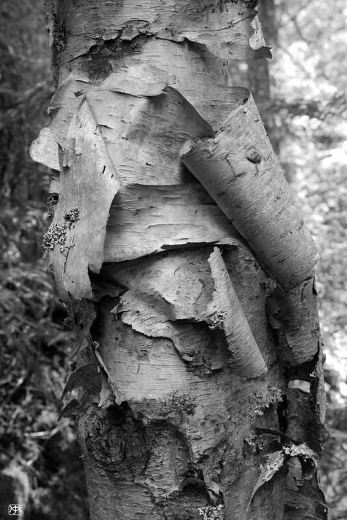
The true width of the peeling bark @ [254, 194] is 0.084 meters.
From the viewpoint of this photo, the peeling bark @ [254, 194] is 0.993 meters away.
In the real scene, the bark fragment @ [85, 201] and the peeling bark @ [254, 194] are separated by 0.207 meters, point to point.
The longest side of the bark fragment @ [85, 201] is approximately 0.237 meters.
